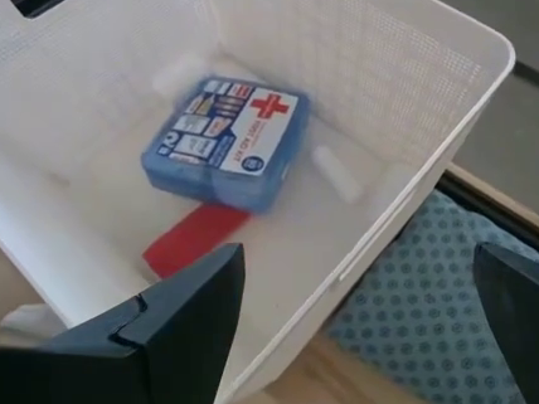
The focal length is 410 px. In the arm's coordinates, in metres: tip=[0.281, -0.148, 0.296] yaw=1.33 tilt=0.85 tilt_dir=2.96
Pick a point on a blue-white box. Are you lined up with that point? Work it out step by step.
Blue-white box: at (227, 141)
Going straight down, the gripper lands at: (366, 372)
Offset right in the picture: about -0.135 m
Offset up in the picture: about 0.214 m
Picture right, in the arm's axes = (cos(yaw), sin(yaw)) = (cos(1.33), sin(1.33)) = (0.238, 0.971)
Picture up, in the arm's axes = (-sin(yaw), cos(yaw)) = (-0.971, 0.238)
Move = offset right * picture right + offset up * picture up = -0.135 * (0.238, 0.971) + 0.214 * (-0.971, 0.238) = (-0.240, -0.080) m
Target = tip + move = (0.281, -0.148) + (-0.240, -0.080) = (0.041, -0.228) m
Length of the move = sqrt((-0.240)^2 + (-0.080)^2) = 0.253 m
Lined up (within 0.02 m)? 0.253 >= 0.02, so no
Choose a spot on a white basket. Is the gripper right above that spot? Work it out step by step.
White basket: at (460, 66)
Going straight down, the gripper lands at: (366, 372)
Offset right in the picture: about 0.078 m
Offset up in the picture: about 0.200 m
Picture right, in the arm's axes = (cos(yaw), sin(yaw)) = (cos(1.33), sin(1.33)) = (0.238, 0.971)
Picture up, in the arm's axes = (-sin(yaw), cos(yaw)) = (-0.971, 0.238)
Move = offset right * picture right + offset up * picture up = 0.078 * (0.238, 0.971) + 0.200 * (-0.971, 0.238) = (-0.176, 0.123) m
Target = tip + move = (0.281, -0.148) + (-0.176, 0.123) = (0.105, -0.025) m
Length of the move = sqrt((-0.176)^2 + 0.123^2) = 0.215 m
Lined up (within 0.02 m)? 0.215 >= 0.02, so no
